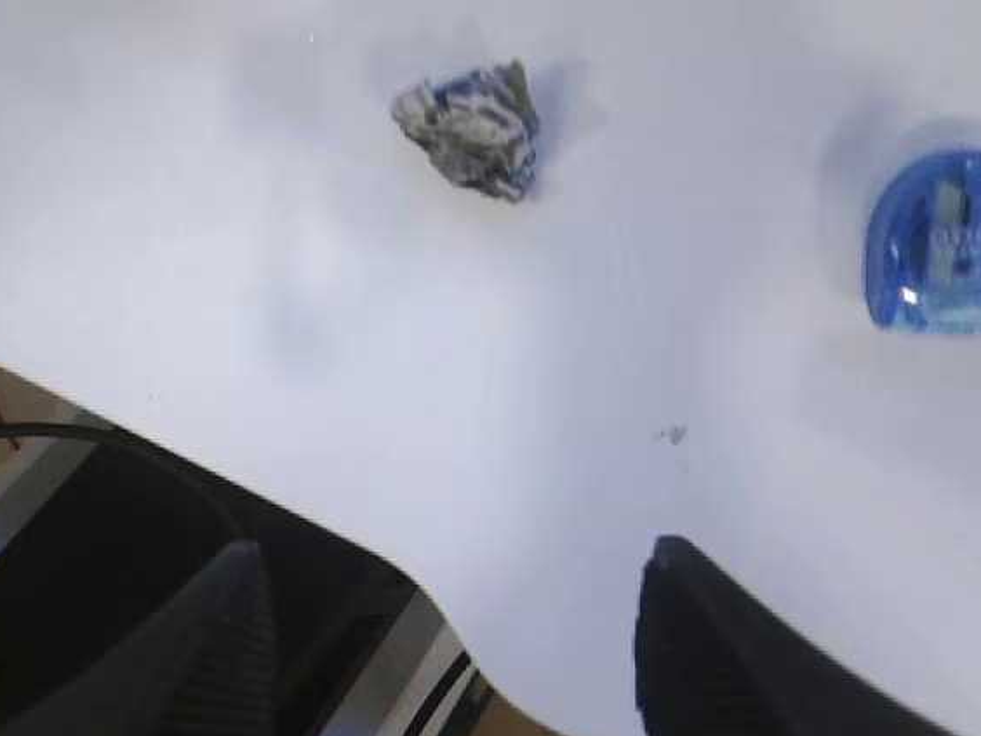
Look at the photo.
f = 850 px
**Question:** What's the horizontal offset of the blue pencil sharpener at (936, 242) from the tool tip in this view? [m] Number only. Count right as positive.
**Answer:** +0.110

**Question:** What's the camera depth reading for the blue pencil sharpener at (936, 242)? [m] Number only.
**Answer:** 0.190

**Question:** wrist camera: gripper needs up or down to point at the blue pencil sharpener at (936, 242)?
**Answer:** up

